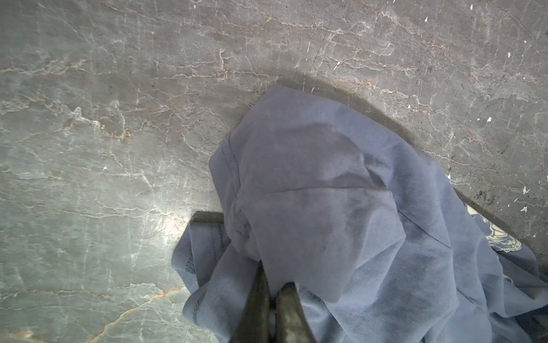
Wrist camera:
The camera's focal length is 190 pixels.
For this image, is point x=419, y=25 less than 10 centimeters away from the camera?
No

What distance separates point x=376, y=118 from the camera?
19.1 centimeters, roughly.

Measure the straight-line distance from point x=61, y=273 to point x=376, y=118.
Estimated: 29.7 centimeters.

